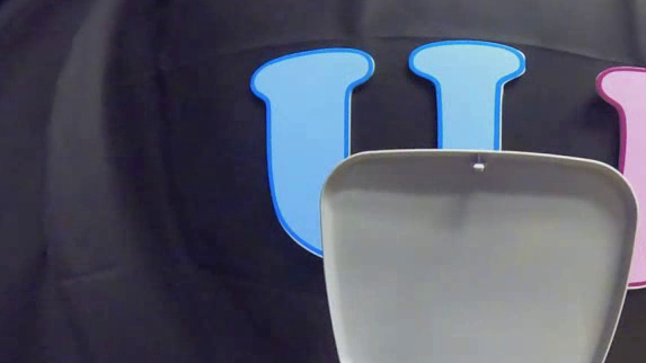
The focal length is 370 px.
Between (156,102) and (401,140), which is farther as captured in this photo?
(156,102)

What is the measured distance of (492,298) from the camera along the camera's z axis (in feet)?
0.62

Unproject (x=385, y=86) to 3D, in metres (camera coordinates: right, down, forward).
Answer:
(0.065, -0.130, 0.413)

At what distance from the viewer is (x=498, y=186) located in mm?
183

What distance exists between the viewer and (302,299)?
48.7 cm

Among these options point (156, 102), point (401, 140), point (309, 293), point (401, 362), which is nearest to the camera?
point (401, 362)

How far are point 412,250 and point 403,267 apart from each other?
0.55 inches

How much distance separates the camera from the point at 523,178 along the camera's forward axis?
6.95 inches

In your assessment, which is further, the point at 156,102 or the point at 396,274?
the point at 156,102

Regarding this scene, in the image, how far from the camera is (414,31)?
399 millimetres

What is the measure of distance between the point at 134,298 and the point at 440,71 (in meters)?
0.64

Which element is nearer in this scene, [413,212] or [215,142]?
[413,212]

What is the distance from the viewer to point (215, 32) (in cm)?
51.0

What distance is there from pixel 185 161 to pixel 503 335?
0.51 m

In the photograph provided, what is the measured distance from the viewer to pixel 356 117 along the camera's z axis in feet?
1.40

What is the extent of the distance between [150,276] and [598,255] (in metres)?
0.67

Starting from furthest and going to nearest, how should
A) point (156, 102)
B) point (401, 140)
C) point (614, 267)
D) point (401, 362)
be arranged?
point (156, 102) → point (401, 140) → point (401, 362) → point (614, 267)

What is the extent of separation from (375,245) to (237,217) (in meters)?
0.34

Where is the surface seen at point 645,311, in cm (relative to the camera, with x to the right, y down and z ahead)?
(39.4, 16.5, 28.4)

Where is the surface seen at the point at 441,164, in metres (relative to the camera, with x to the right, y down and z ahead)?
(0.065, -0.012, 0.194)

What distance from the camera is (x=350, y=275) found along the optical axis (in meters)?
0.23

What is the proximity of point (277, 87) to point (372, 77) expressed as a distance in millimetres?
124

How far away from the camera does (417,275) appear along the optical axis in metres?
0.21
